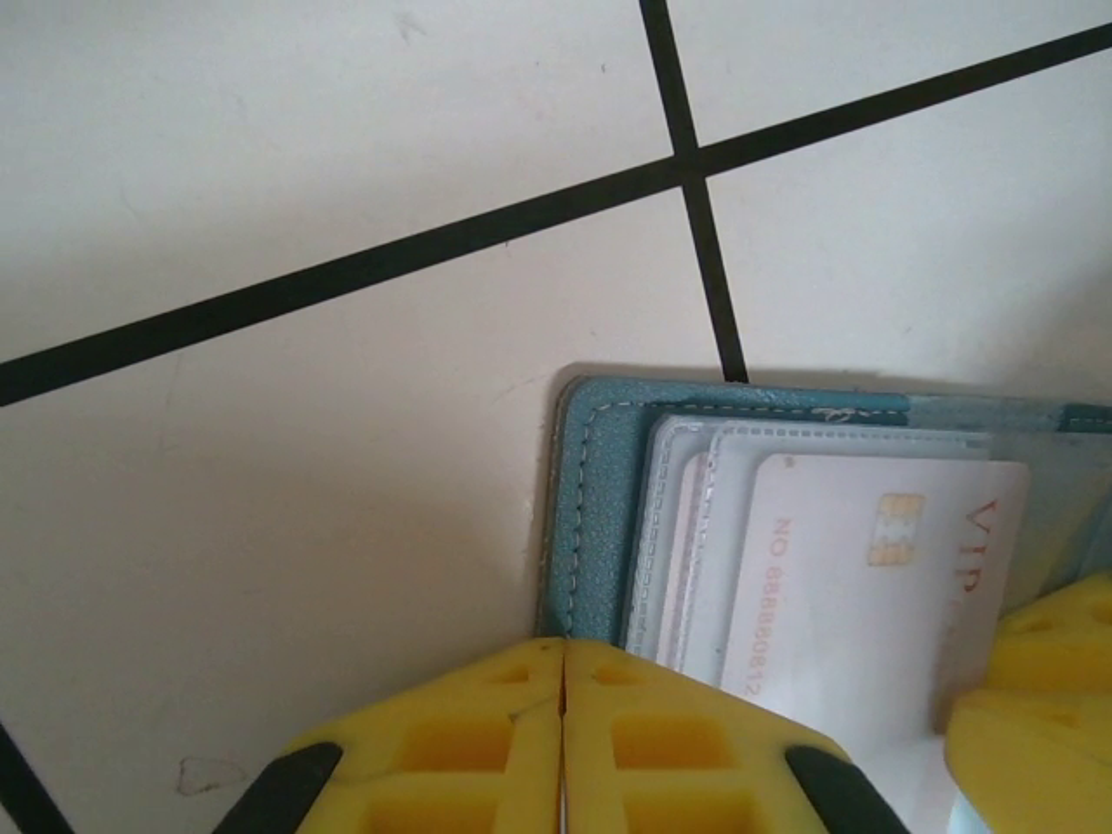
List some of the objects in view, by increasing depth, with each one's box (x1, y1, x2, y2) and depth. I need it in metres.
- blue card holder: [537, 377, 1112, 645]; 0.089 m
- white VIP card: [627, 419, 989, 686]; 0.093 m
- white VIP card: [723, 453, 1029, 832]; 0.104 m

